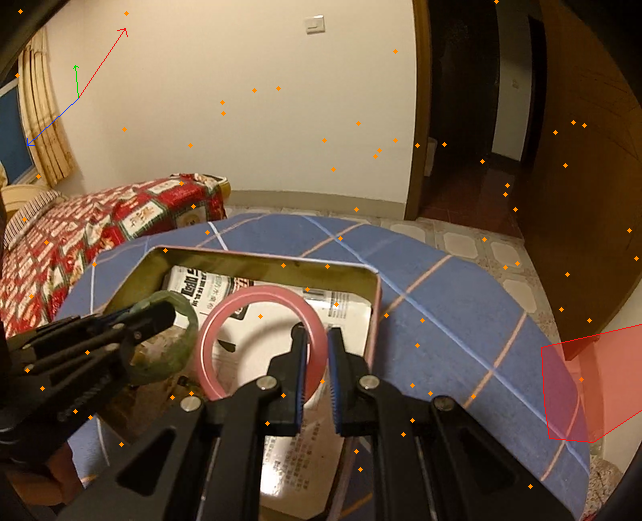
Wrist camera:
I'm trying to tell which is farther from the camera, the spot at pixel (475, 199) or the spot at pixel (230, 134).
The spot at pixel (475, 199).
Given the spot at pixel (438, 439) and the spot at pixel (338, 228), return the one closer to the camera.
The spot at pixel (438, 439).
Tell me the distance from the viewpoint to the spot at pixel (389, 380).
0.139 m.
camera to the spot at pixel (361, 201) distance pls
1.301 m.
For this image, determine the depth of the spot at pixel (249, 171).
1.338 m.
